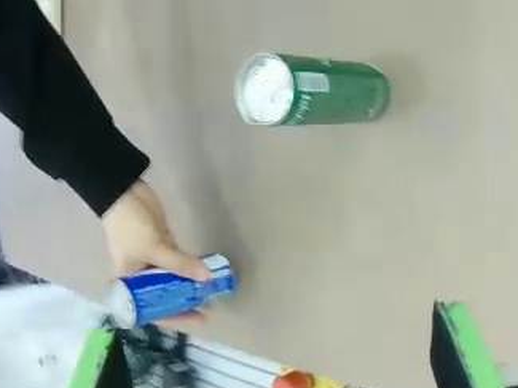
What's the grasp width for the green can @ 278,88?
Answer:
~4.8 cm
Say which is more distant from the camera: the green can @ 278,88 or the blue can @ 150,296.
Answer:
the blue can
